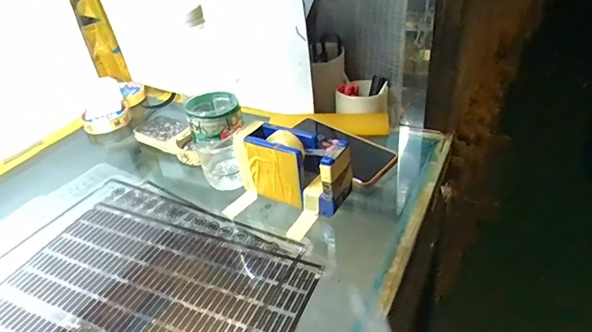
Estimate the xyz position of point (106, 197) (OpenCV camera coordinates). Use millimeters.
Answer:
(-255, 42, 557)

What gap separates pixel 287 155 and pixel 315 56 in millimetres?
336

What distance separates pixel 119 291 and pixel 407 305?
44.4 cm

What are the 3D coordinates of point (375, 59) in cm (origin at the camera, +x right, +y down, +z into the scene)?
(13.5, -18.0, 69.5)

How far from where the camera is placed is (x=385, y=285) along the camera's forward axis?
396 mm

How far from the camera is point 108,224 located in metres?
0.509

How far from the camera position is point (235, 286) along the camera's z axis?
1.341 feet

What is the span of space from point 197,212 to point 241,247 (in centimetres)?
9.2

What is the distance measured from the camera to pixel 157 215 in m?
0.513

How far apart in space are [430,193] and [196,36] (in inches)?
18.62

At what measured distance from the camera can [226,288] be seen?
409 mm

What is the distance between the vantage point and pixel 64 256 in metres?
0.471

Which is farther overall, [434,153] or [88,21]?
[88,21]

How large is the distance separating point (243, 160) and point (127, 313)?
20.6 centimetres

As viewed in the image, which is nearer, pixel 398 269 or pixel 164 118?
pixel 398 269

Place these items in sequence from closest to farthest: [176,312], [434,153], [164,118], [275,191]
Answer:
[176,312] < [275,191] < [434,153] < [164,118]

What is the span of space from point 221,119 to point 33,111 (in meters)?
0.535

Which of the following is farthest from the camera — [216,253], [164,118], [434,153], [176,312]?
[164,118]

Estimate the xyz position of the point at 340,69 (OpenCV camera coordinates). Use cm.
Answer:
(7.7, -16.9, 72.0)

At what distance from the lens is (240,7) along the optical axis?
0.634m

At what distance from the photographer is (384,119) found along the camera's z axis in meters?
0.624

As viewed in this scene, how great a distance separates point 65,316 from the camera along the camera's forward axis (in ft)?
1.316

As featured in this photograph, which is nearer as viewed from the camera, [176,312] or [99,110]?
[176,312]
